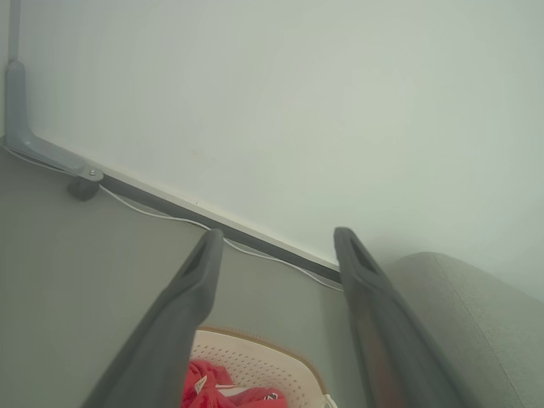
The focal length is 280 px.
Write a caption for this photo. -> A gripper reaches over a pale basket with red fabric in it, near a white wall.
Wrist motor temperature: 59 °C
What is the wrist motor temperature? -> 59 °C
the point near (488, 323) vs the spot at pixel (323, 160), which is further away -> the spot at pixel (323, 160)
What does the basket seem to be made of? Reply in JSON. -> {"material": "plastic"}
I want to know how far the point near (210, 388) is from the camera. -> 39.9 centimeters
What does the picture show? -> Two gripper fingers point towards a grey floor and white wall, with a perforated basket holding red fabric below, a thin white cable along the wall, and a pale rounded piece of furniture on the right.
